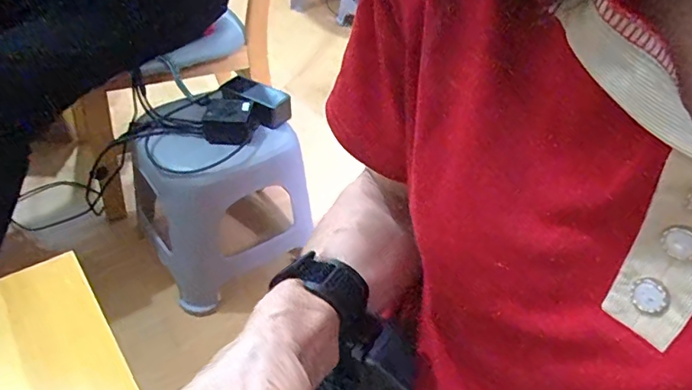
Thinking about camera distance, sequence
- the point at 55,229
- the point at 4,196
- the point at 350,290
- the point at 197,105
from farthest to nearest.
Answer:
the point at 4,196, the point at 55,229, the point at 197,105, the point at 350,290

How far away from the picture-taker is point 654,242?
18.2cm

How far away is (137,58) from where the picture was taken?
0.868m

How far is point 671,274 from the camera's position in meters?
0.180

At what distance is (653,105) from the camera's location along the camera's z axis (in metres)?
0.155

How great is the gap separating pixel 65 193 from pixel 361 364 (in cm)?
105.6

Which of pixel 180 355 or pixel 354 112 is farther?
pixel 180 355

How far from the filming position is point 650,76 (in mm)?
153

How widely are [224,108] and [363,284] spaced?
648 millimetres

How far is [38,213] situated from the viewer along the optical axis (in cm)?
106.2

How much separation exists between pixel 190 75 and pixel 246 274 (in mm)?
413

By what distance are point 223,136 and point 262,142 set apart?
0.067 meters

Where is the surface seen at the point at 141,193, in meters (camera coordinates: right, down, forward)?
(-0.376, -0.002, 0.913)

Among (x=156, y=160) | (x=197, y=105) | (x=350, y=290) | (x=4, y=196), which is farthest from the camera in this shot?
(x=4, y=196)

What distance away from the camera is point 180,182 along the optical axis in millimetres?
797

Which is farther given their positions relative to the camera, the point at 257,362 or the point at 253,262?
the point at 253,262

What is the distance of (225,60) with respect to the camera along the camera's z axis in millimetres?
1028

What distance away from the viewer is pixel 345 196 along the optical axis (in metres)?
0.371

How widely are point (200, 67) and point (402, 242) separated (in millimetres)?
793

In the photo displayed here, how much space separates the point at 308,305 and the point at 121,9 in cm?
64.8

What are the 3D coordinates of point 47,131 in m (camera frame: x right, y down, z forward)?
(-0.727, -0.155, 1.208)

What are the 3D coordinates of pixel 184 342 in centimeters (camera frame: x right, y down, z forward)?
(-30.2, 27.7, 92.9)

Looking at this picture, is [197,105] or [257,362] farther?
[197,105]
